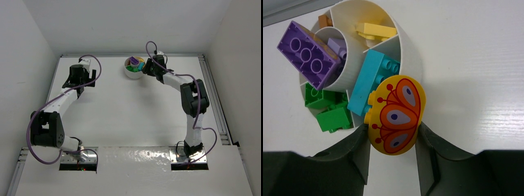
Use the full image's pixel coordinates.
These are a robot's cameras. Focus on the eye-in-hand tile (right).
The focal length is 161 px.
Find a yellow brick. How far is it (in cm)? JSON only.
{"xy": [375, 30], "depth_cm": 18.2}
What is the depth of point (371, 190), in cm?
25.9
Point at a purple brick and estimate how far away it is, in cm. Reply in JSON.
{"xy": [308, 53], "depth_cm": 15.1}
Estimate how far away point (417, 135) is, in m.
0.129
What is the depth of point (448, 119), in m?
0.216
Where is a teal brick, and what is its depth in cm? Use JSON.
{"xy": [369, 85], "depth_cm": 15.6}
